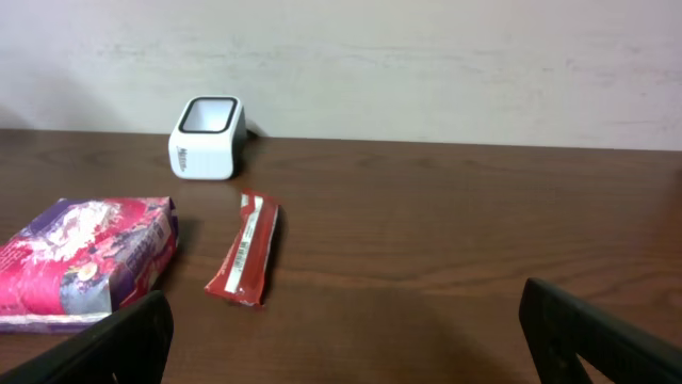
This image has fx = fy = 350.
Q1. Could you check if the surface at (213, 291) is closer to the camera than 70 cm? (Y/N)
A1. Y

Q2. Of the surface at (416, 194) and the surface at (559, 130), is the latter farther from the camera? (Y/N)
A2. Y

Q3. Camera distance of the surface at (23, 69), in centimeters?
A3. 58.1 cm

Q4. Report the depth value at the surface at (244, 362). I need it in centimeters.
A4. 25.7 cm

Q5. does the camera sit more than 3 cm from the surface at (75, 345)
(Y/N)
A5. Y

